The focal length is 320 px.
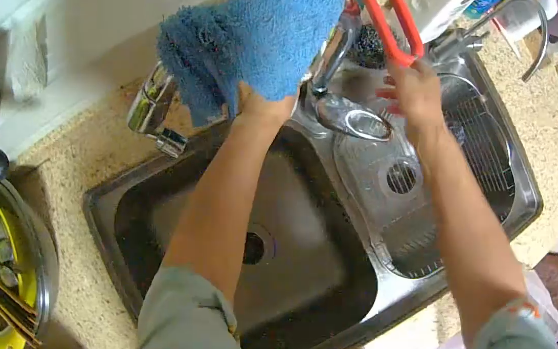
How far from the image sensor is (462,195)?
29.2 centimetres

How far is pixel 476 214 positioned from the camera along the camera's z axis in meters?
0.283

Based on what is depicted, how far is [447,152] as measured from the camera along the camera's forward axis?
0.305 metres

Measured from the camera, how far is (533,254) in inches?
17.76

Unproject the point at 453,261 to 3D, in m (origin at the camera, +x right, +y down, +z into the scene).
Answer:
(0.184, 0.098, 0.295)

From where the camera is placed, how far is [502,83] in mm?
480

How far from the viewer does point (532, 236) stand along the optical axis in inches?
17.73

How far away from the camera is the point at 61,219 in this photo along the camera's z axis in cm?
43.7

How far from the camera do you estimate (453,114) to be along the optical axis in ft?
1.819

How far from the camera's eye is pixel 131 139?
0.440 m
